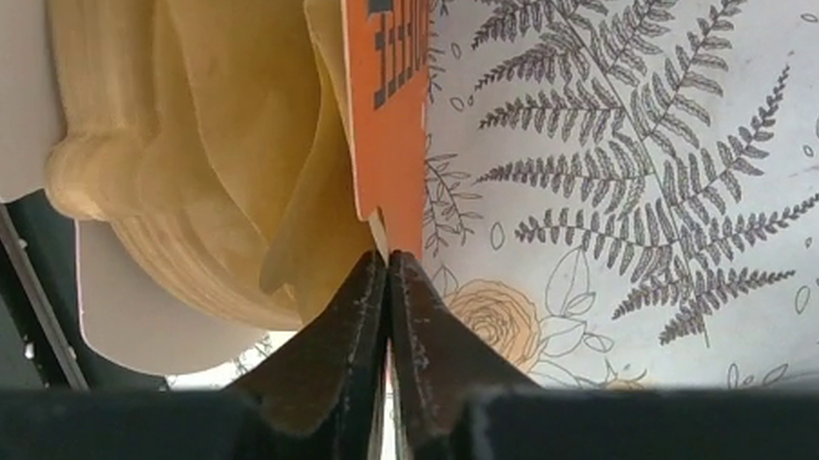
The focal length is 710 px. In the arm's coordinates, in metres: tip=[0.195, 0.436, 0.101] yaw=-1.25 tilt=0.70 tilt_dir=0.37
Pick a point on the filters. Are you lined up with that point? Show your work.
Filters: pixel (223, 64)
Spot straight below the gripper: (394, 219)
Offset right in the image ≈ -0.029 m
Offset up in the image ≈ 0.043 m
Image right, in the arm's axes = (cos(yaw), sin(yaw)) = (cos(-1.25), sin(-1.25)) = (0.315, -0.949)
Image up, in the arm's axes = (-sin(yaw), cos(yaw)) = (0.949, 0.315)
Move = offset right × image right + offset up × image up = -0.029 × (0.315, -0.949) + 0.043 × (0.949, 0.315) = (0.032, 0.041) m
Goal = tip + move = (0.195, 0.436) + (0.032, 0.041) = (0.227, 0.477) m
Length of the move = √(0.032² + 0.041²) = 0.052 m
Lined up (within 0.02 m)? 0.052 ≥ 0.02, so no
